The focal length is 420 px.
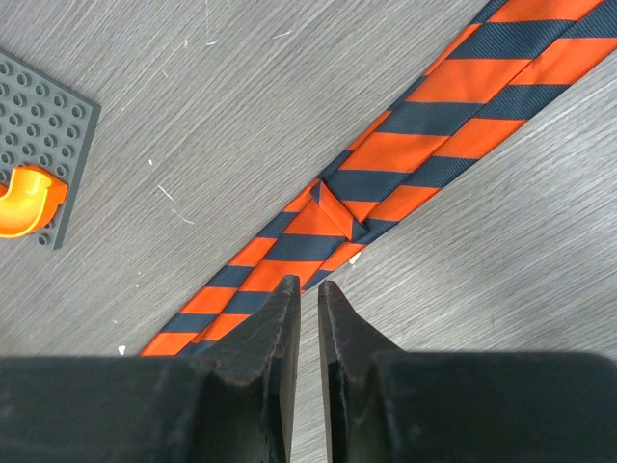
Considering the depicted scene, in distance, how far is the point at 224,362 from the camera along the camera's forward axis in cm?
7.5

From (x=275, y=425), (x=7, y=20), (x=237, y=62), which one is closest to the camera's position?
(x=275, y=425)

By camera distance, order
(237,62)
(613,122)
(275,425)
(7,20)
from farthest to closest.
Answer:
(7,20) → (237,62) → (613,122) → (275,425)

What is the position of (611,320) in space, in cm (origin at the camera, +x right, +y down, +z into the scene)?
(19.0, 5.6, 25.5)

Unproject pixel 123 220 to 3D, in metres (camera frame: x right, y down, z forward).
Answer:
(-0.143, -0.009, 0.325)

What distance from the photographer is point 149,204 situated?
12.42 inches

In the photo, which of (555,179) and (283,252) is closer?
(555,179)

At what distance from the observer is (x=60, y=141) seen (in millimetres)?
311

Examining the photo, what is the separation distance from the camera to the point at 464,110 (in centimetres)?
23.7

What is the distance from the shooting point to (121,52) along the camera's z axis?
28.8 cm

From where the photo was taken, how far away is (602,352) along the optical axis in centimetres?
26.1

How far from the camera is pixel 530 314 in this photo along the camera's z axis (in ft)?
0.88

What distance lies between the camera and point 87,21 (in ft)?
0.94

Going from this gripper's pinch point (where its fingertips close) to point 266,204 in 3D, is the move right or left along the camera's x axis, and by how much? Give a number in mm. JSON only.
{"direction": "left", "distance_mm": 29}

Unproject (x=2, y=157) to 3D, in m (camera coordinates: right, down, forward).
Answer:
(-0.238, -0.057, 0.326)

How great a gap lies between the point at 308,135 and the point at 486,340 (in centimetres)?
18.2

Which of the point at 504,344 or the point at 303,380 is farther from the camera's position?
the point at 303,380

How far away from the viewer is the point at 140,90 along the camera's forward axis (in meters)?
0.29

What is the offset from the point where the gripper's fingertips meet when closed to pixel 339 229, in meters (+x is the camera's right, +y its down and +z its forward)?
(0.020, -0.021, 0.117)

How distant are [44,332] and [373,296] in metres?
0.30

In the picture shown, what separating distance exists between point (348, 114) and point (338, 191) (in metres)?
0.05

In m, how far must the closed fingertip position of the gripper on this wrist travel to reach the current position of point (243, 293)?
0.17

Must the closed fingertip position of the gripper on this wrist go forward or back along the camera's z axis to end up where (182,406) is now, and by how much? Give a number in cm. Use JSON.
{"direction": "back", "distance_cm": 11.4}

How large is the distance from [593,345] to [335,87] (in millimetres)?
233

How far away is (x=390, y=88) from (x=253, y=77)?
3.48 inches

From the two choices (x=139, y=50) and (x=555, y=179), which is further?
(x=139, y=50)

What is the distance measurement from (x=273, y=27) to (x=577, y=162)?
0.649ft
